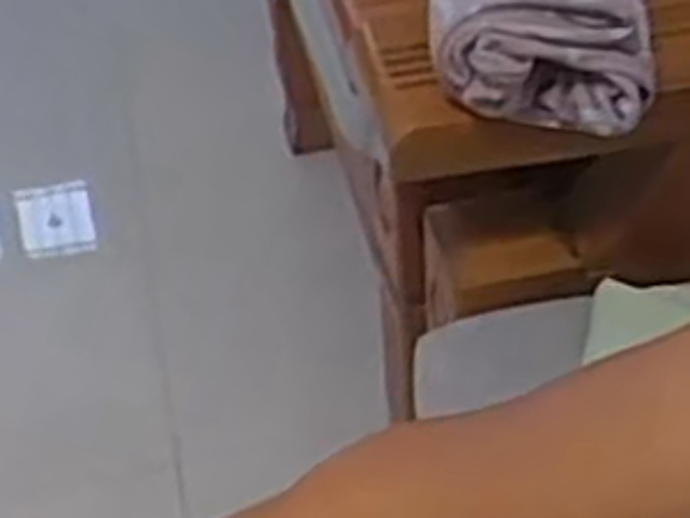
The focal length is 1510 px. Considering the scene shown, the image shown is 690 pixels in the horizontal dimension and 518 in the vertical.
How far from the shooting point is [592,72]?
0.755 meters

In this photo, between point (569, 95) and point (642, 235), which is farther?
point (642, 235)

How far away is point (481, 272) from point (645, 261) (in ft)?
0.310

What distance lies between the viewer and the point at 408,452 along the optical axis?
41.8cm

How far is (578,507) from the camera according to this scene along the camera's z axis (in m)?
0.373

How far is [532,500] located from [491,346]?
49.3 centimetres

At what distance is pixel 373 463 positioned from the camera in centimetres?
42.3

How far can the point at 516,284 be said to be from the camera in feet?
2.860

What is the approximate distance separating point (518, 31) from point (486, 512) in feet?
1.318

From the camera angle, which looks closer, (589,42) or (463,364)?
(589,42)

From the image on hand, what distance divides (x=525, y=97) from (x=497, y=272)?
13.6 centimetres

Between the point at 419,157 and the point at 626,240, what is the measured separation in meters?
0.143

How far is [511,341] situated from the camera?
2.868 ft

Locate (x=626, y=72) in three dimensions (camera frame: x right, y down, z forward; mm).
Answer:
(142, -94, 754)

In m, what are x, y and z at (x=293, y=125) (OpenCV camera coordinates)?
(-0.055, -0.142, 1.603)

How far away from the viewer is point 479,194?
910 mm

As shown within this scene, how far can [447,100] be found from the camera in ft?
2.609

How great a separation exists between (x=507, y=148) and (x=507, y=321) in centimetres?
11.8

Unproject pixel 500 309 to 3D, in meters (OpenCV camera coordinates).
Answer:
(0.090, 0.029, 0.873)

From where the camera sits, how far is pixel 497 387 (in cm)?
87.6
